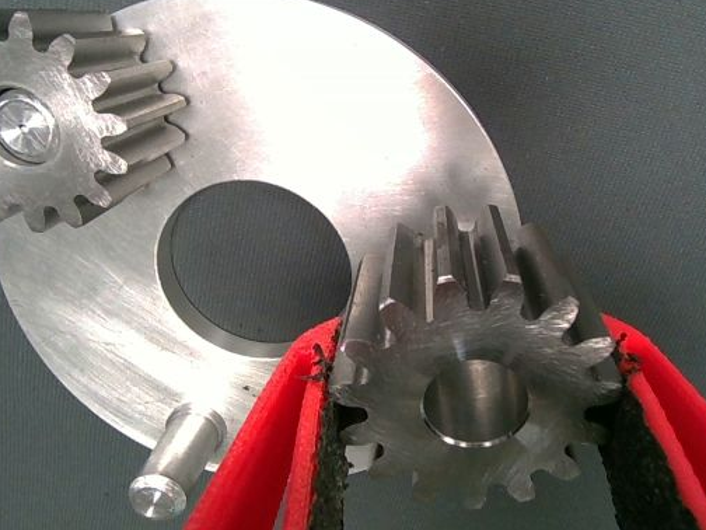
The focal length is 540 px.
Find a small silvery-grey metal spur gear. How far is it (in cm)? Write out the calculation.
Pixel: (69, 132)
Edges: (74, 13), (74, 226)
Span in pixels = 226 - 13 = 213 px
Real span: about 4.2 cm
Distance = focal length * real span / span in pixels = 540 * 4.2 / 213 = 10.6 cm
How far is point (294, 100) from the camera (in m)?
0.122
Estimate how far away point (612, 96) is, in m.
0.128
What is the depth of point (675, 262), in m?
0.142
